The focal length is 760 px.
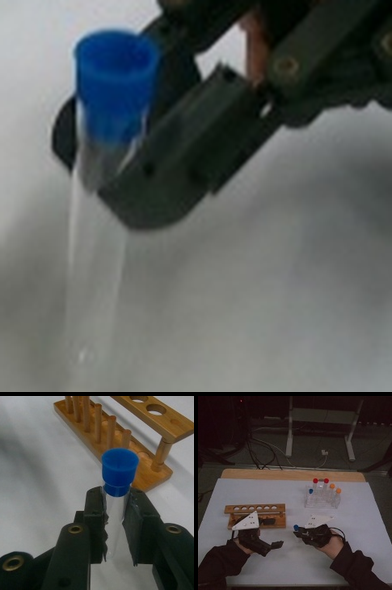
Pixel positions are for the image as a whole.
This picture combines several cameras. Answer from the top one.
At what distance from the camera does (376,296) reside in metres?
0.313

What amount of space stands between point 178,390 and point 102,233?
0.093 meters

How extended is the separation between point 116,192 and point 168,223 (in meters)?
0.016

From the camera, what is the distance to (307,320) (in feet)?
0.967

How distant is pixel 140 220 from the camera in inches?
6.54

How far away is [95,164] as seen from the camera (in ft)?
0.537

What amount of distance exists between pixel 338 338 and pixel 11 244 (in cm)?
12.8

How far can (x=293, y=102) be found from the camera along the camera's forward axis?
0.165m

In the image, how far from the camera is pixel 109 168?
0.540 ft

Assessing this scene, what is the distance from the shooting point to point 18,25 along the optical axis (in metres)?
0.414

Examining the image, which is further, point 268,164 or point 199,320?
point 268,164

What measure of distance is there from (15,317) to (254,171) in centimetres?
14.2

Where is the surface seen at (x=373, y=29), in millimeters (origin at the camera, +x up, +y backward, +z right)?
(37, -168, 38)

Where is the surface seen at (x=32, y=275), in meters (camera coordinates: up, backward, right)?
(-0.030, -0.280, -0.062)

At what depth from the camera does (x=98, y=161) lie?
163 mm
